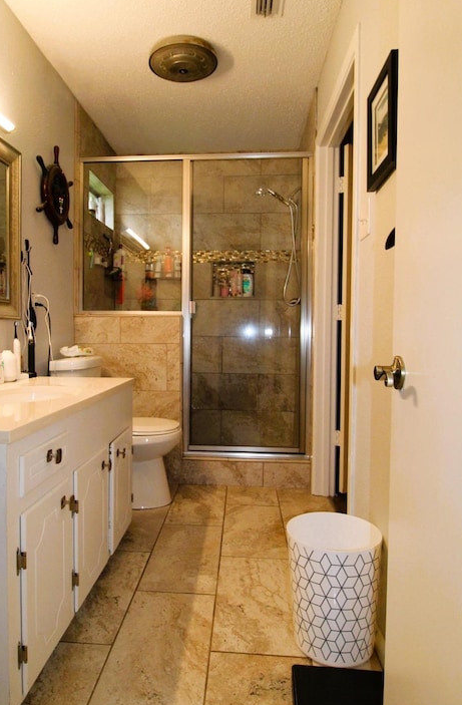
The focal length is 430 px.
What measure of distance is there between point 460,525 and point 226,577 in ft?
4.66

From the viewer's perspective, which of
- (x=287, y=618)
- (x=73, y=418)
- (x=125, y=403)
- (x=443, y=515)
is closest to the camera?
(x=443, y=515)

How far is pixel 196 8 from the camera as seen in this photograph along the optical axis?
1963 mm

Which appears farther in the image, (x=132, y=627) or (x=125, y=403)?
(x=125, y=403)

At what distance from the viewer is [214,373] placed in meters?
3.35

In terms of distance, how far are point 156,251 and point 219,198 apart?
636mm

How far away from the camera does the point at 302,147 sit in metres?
3.37

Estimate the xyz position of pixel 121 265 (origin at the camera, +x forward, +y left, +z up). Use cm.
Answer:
(320, 84, 67)

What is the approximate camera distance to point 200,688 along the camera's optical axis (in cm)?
125

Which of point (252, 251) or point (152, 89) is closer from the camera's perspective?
point (152, 89)

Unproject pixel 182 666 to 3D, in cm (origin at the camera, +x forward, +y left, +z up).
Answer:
(133, 15, -95)

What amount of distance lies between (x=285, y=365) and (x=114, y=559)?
188 cm

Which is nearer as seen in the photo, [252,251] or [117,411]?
[117,411]

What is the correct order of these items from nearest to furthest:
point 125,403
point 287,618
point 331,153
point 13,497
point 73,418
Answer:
point 13,497, point 73,418, point 287,618, point 125,403, point 331,153

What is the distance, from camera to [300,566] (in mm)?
1340

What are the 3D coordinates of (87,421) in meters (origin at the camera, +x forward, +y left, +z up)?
(1.45, 0.50, -0.24)

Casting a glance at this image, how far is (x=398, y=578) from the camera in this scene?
2.98 ft

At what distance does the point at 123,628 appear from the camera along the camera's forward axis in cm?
147

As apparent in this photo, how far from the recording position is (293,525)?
59.6 inches

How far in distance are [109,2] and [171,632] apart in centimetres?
262

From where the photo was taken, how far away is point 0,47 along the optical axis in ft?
5.94

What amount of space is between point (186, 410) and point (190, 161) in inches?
70.6

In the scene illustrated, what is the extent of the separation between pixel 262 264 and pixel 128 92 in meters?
1.50
